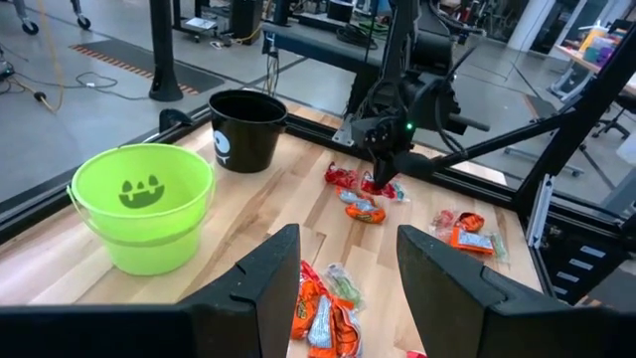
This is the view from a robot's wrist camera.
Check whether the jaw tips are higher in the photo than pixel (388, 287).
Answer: yep
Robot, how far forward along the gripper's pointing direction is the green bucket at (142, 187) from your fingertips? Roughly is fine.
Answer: about 32 cm
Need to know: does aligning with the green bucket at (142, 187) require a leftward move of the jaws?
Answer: yep
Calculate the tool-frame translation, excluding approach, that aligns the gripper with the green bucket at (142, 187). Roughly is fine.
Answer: 26 cm left, 11 cm down
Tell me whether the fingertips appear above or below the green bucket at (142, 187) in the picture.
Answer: below
